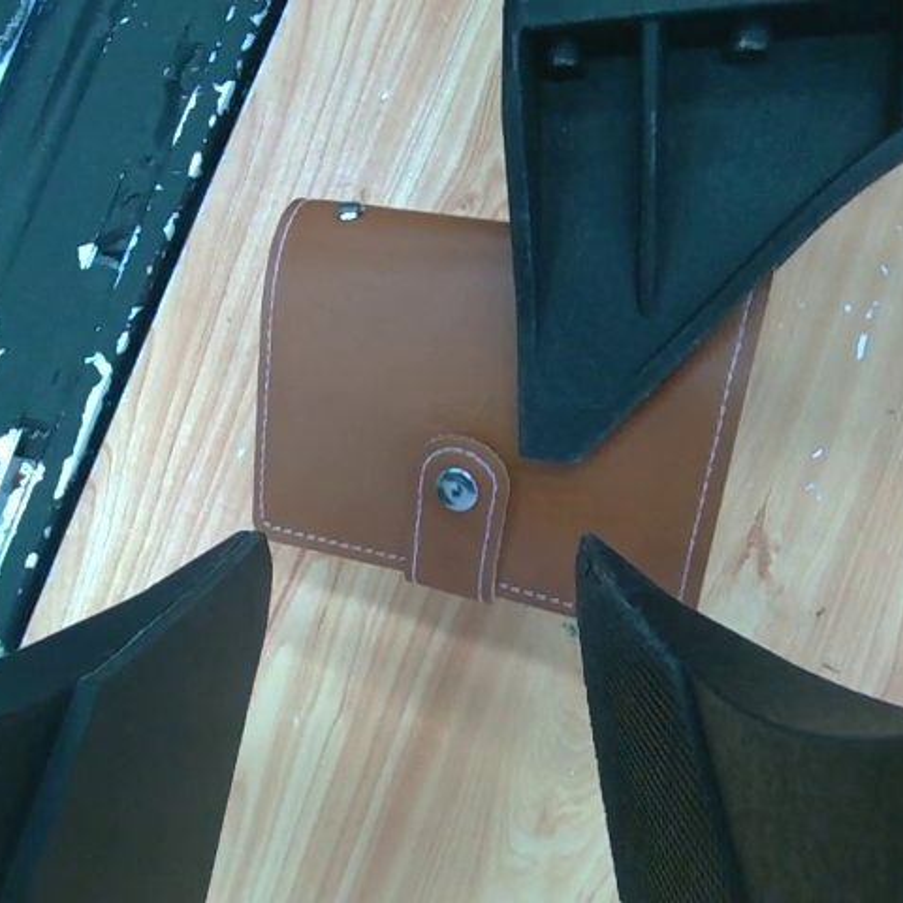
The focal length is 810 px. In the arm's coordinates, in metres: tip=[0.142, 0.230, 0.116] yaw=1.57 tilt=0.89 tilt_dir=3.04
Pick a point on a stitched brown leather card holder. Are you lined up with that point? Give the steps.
Stitched brown leather card holder: at (401, 488)
Where the gripper would land if it went straight down: (402, 538)
Error right in the image ≈ -0.001 m
Error up in the image ≈ 0.011 m
Image right, in the arm's axes = (cos(yaw), sin(yaw)) = (cos(1.57), sin(1.57)) = (0.001, 1.000)
Image up, in the arm's axes = (-sin(yaw), cos(yaw)) = (-1.000, 0.001)
Move = error right × image right + error up × image up = -0.001 × (0.001, 1.000) + 0.011 × (-1.000, 0.001) = (-0.011, -0.001) m
New position = tip + move = (0.142, 0.230) + (-0.011, -0.001) = (0.131, 0.229) m
Distance to move = √((-0.011)² + (-0.001)²) = 0.011 m
Lined up (within 0.02 m)? 0.011 < 0.02, so yes
